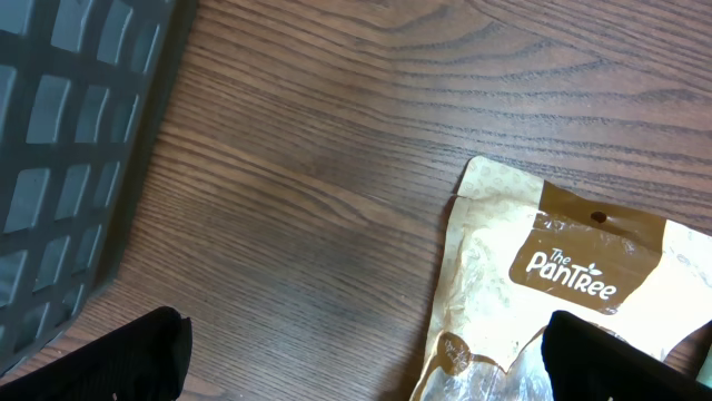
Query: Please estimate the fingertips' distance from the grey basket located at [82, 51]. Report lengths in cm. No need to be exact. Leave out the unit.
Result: 15
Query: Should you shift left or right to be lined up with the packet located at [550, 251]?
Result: right
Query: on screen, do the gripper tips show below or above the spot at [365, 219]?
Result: below
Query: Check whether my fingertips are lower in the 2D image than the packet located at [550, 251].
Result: yes
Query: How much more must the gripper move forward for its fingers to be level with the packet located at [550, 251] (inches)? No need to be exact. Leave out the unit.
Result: 4
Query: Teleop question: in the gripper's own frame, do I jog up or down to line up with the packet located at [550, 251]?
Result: down
